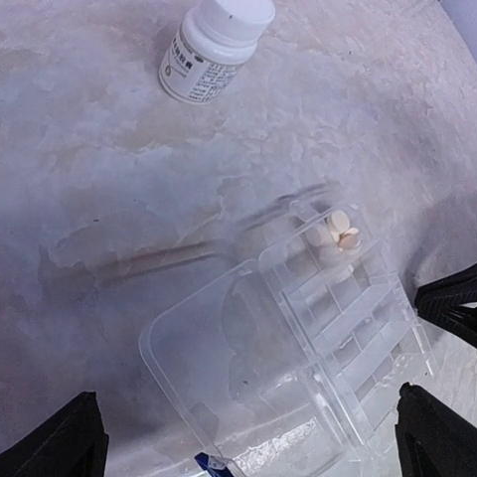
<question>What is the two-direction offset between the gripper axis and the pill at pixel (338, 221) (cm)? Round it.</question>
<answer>right: 5, up: 2</answer>
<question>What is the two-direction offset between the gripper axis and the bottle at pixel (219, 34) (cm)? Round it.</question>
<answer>left: 1, up: 11</answer>
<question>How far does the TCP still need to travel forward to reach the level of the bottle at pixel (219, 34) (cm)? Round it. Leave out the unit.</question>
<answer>8</answer>
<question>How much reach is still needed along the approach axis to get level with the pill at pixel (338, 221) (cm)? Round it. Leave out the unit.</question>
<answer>10</answer>
